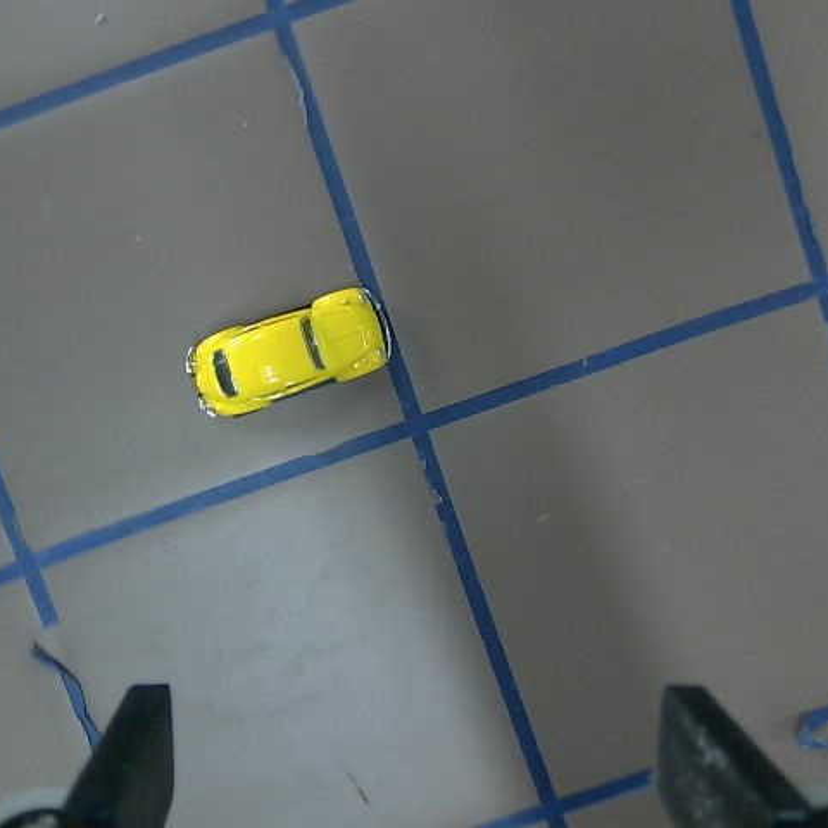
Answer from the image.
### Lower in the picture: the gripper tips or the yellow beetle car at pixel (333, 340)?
the gripper tips

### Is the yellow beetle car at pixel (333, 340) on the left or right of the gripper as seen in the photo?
left

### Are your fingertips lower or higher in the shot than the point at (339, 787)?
higher

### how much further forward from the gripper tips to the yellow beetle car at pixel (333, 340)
approx. 235 millimetres

